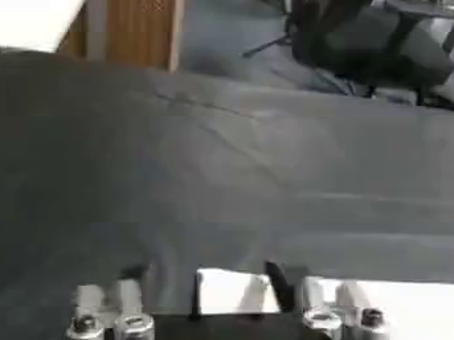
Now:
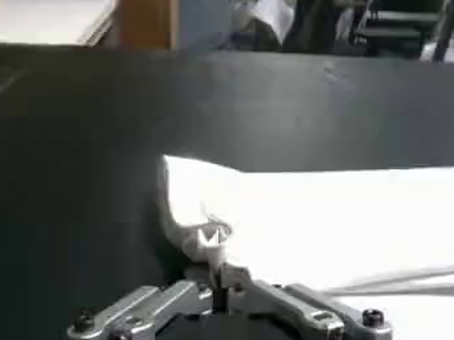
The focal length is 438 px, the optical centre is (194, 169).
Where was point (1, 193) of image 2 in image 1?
out of view
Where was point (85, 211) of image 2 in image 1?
out of view
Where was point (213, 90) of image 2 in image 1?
[274, 231]
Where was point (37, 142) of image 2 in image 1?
out of view
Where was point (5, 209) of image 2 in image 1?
out of view
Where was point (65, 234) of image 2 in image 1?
out of view
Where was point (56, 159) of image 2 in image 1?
out of view
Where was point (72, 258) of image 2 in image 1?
out of view
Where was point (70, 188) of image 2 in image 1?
out of view
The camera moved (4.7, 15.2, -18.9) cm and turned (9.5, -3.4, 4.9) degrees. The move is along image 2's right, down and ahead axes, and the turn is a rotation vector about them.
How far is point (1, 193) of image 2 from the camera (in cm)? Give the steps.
In image 1: out of view, so can't triangulate
Depth: about 28.0 cm
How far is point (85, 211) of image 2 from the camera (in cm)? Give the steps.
In image 1: out of view, so can't triangulate
Depth: about 26.7 cm
